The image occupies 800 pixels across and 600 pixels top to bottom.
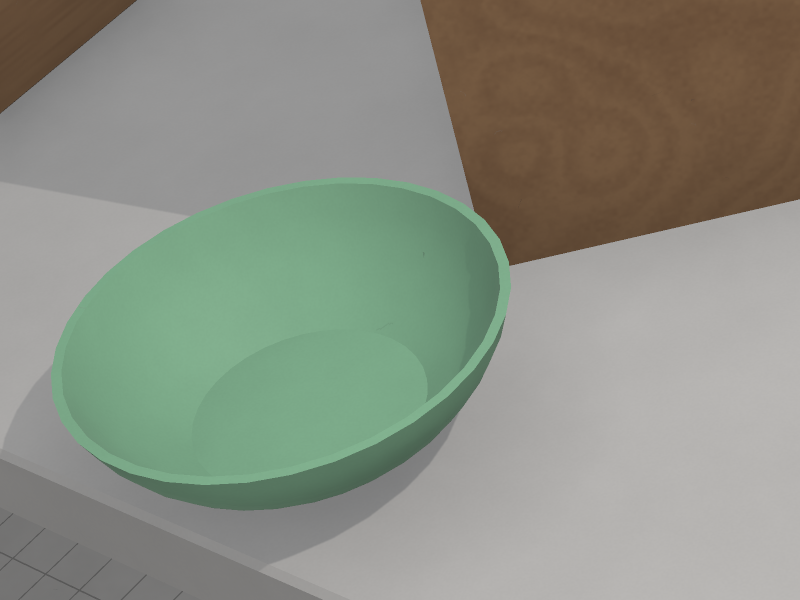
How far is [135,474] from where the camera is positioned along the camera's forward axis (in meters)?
0.530

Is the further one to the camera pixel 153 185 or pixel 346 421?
pixel 153 185

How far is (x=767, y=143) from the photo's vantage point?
606 millimetres

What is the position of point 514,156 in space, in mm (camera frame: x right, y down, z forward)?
(33, -42, 602)

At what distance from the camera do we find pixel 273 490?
0.523m

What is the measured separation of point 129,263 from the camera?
606mm

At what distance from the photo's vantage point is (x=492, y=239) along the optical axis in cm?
57.4

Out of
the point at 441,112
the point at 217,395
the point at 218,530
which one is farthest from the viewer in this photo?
the point at 441,112

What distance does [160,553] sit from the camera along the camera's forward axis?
1.910ft

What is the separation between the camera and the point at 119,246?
2.238 feet

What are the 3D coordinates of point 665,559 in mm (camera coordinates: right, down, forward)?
(66, 64, 517)

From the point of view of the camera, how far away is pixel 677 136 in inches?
23.71

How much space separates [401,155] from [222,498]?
7.56 inches

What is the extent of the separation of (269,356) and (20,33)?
0.216 m

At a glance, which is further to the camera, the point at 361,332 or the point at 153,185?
the point at 153,185

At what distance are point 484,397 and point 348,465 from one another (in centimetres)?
7.2

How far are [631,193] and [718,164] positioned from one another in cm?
2.7
